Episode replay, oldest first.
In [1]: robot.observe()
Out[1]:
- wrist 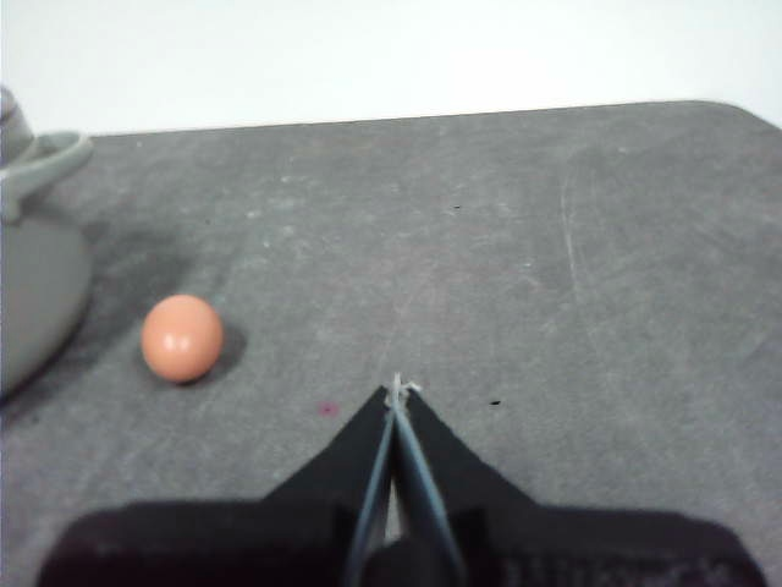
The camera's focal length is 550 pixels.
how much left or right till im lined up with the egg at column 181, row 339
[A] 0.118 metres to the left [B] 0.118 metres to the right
[A] 0.118 metres to the left
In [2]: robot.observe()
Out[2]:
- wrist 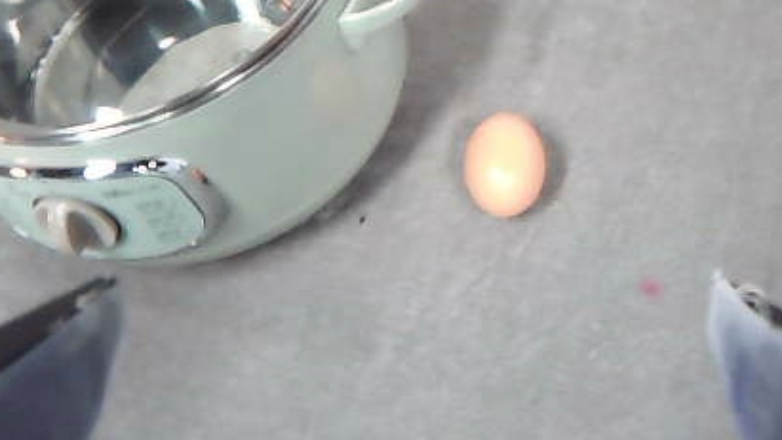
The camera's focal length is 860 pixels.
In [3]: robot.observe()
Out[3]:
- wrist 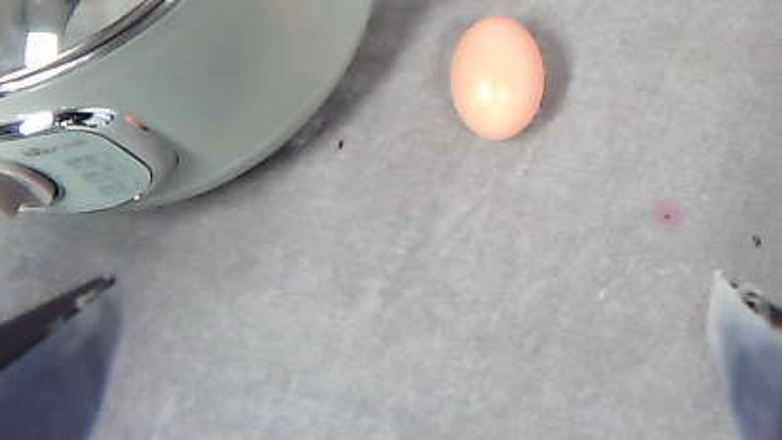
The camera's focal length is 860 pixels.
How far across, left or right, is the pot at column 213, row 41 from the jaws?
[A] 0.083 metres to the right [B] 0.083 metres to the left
[B] 0.083 metres to the left
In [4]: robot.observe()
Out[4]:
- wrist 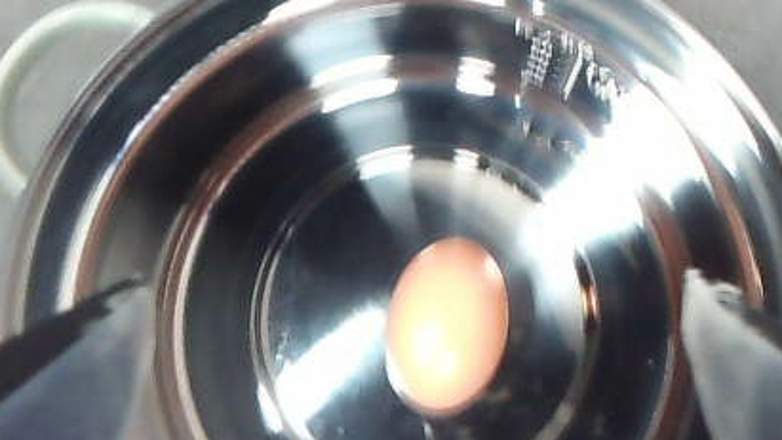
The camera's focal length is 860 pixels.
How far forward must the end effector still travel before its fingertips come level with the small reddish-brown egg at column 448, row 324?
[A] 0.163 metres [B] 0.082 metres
[A] 0.163 metres
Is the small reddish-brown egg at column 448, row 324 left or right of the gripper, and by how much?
0.005 metres to the right.
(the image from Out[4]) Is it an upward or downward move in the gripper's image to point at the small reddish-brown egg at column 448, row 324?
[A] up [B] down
[B] down
